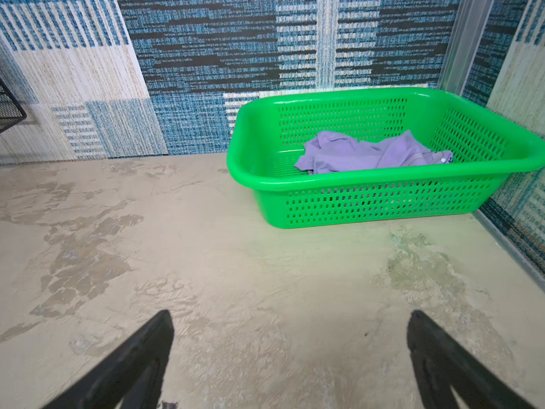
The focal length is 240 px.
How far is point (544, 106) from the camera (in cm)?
29.4
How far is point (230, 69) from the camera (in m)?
0.438
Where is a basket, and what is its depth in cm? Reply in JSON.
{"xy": [494, 149], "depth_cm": 32.5}
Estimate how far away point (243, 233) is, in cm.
31.9
